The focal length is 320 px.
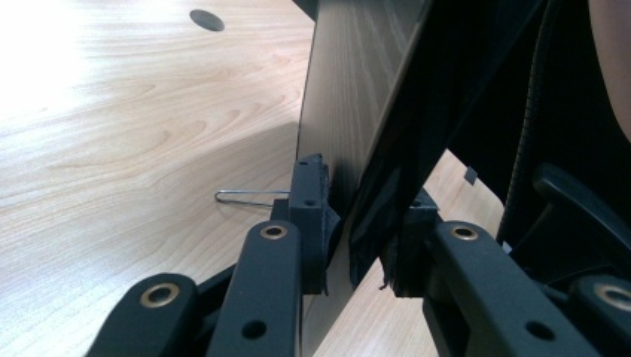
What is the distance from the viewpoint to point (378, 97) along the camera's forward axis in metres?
0.07

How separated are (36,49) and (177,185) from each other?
7.34 inches

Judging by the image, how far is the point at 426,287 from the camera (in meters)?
0.08

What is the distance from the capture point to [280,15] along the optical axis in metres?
0.58

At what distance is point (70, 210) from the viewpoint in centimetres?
23.0

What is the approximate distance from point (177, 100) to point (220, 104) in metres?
0.05

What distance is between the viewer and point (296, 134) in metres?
0.40

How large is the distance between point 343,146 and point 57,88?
1.008 ft

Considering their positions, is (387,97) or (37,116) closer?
(387,97)

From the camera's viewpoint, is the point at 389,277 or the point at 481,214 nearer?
the point at 389,277

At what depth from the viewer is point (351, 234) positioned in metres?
0.08

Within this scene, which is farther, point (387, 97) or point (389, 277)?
point (389, 277)

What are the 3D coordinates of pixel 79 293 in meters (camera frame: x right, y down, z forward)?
(-0.149, 0.074, 0.204)

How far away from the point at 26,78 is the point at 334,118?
0.971 feet

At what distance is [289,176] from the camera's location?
0.35 m

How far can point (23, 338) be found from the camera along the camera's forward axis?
0.18 m

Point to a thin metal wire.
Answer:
(247, 198)

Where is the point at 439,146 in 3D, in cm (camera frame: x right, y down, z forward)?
(2.5, -0.6, 6.3)
